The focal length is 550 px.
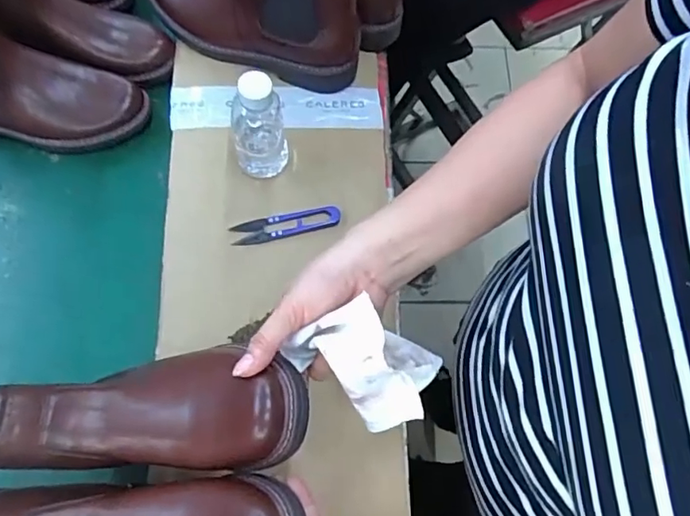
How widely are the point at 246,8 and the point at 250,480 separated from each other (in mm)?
470

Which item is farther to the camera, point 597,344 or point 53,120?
point 53,120

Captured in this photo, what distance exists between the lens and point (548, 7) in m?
0.781

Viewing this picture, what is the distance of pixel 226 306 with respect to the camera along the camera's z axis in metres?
0.562

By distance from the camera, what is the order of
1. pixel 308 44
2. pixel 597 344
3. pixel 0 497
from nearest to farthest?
pixel 597 344
pixel 0 497
pixel 308 44

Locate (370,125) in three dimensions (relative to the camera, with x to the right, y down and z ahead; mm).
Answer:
(31, -160, 661)

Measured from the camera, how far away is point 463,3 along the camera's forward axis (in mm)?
749

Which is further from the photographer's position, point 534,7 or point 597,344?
point 534,7

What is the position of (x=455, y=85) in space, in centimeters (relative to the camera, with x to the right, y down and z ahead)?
(22.3, -34.8, 111.2)

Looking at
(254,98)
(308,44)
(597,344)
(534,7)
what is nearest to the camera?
(597,344)

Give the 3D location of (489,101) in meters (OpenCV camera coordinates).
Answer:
(0.405, -0.441, 1.554)

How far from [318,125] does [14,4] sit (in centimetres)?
34.8

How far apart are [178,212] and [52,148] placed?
189 millimetres

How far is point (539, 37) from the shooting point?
0.824 m

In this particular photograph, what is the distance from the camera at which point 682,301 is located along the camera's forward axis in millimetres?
213

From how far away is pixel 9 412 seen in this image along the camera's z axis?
1.204 feet

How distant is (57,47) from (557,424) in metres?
0.644

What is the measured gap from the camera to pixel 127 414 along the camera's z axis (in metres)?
0.409

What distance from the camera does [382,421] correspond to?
0.380m

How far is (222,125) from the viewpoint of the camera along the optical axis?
0.635 m

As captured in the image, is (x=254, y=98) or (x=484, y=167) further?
(x=254, y=98)

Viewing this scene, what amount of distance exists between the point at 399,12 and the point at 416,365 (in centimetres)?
44.8

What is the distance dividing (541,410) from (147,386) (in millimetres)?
301
